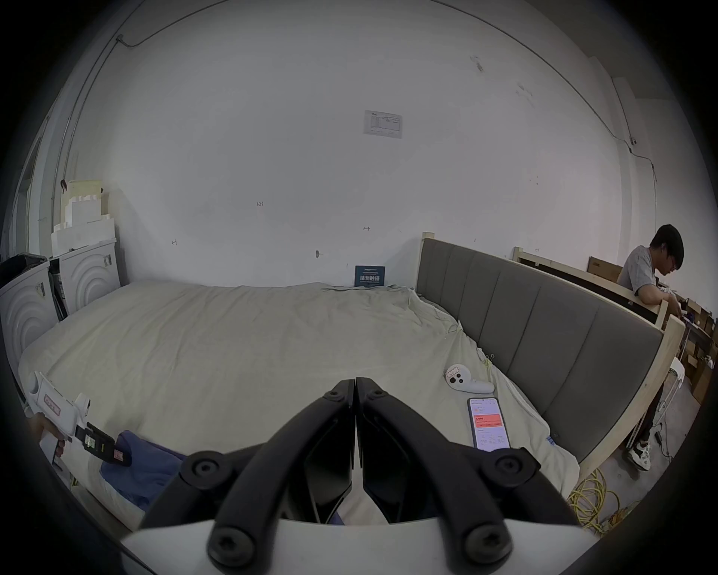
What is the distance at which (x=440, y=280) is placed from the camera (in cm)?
89.7

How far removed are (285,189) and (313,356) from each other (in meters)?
0.918

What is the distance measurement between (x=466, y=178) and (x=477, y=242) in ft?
1.432

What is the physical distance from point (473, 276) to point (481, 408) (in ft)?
1.429

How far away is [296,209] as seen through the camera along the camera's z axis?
1087 mm

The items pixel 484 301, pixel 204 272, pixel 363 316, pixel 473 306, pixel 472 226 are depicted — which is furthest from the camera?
pixel 472 226

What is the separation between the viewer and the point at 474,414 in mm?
376

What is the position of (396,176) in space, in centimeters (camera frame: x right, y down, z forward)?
(21.3, -63.6, 109.0)

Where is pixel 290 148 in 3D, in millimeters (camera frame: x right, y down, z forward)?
(-382, -769, 969)

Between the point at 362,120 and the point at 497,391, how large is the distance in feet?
4.457

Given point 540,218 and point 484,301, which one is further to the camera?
point 540,218

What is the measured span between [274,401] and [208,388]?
0.176 m

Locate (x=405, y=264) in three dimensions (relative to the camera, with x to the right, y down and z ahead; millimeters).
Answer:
(282, -142, 1264)

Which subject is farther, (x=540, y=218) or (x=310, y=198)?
(x=540, y=218)

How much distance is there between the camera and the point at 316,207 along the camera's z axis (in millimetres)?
1098

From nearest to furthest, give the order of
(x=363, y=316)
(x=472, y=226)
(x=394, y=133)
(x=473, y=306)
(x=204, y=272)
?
(x=473, y=306) → (x=363, y=316) → (x=394, y=133) → (x=204, y=272) → (x=472, y=226)

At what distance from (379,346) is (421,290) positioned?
569 mm

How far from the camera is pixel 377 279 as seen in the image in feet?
4.167

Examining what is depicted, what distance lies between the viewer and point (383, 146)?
1.027m

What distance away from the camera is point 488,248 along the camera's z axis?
1300 mm

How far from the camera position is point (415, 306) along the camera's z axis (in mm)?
905

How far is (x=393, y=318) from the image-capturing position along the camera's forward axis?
0.803 meters

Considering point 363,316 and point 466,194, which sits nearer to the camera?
point 363,316
